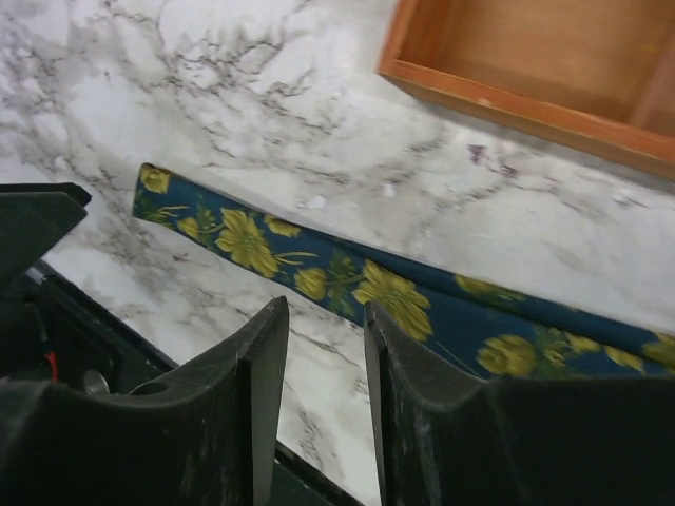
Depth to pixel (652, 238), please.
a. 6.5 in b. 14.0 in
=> a
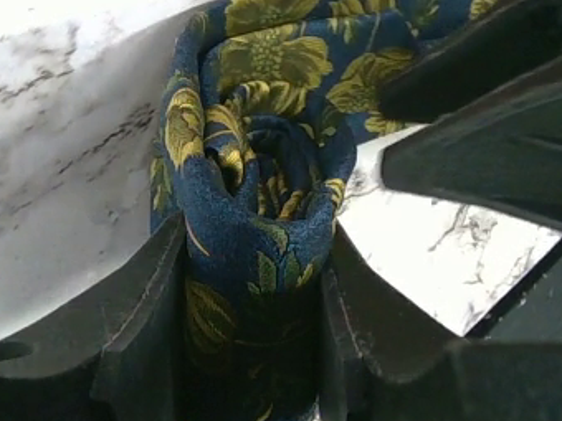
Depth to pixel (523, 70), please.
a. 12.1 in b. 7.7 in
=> b
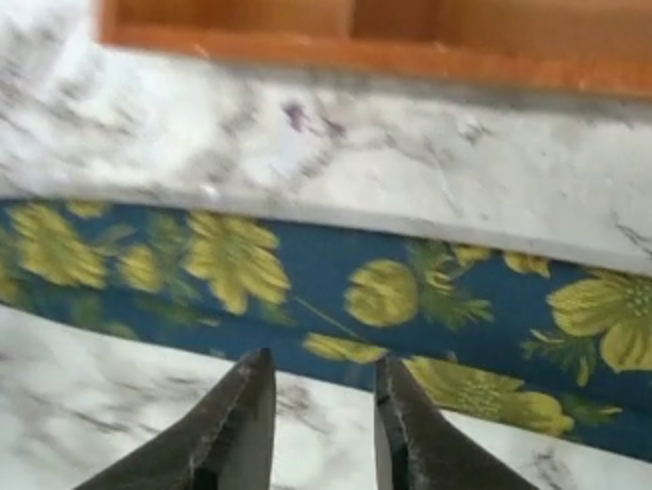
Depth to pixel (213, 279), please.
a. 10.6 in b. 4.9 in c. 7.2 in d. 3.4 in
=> a
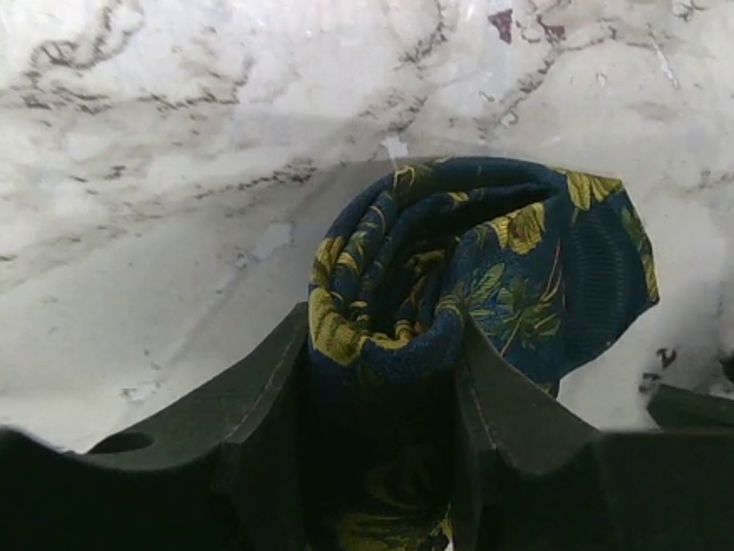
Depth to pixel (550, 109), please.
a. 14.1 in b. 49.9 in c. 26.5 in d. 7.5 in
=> d
